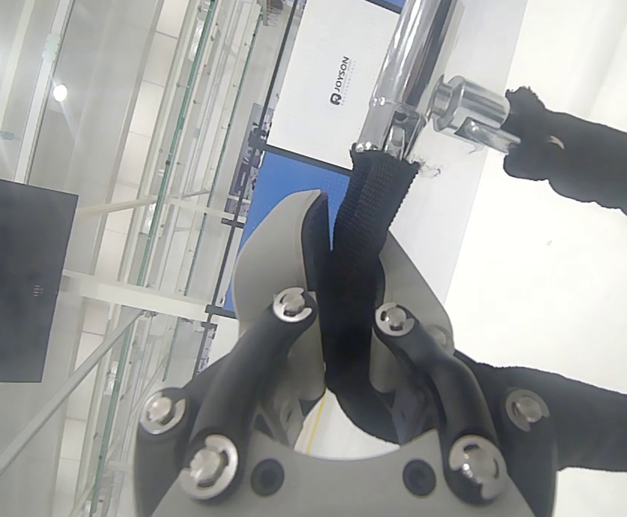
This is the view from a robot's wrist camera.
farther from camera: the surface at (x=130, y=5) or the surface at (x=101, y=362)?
The surface at (x=101, y=362)
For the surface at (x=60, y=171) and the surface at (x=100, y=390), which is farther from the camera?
The surface at (x=100, y=390)
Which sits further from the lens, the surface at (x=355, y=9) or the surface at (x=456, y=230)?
The surface at (x=355, y=9)
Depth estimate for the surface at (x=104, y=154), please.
16.3 feet
